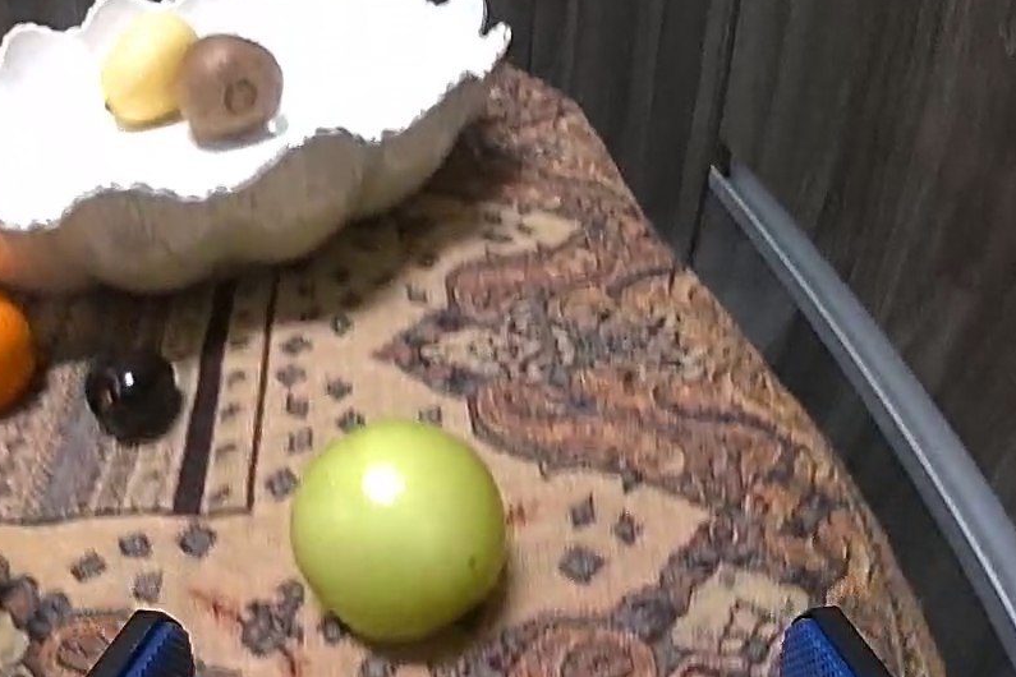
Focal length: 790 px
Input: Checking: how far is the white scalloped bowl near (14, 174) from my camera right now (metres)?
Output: Maybe 0.328 m.
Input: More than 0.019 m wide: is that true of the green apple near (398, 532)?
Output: Yes
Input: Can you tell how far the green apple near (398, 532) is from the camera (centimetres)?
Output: Estimated at 15.7 cm.
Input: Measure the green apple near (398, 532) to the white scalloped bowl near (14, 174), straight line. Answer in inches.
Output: Estimated: 12.0 in.
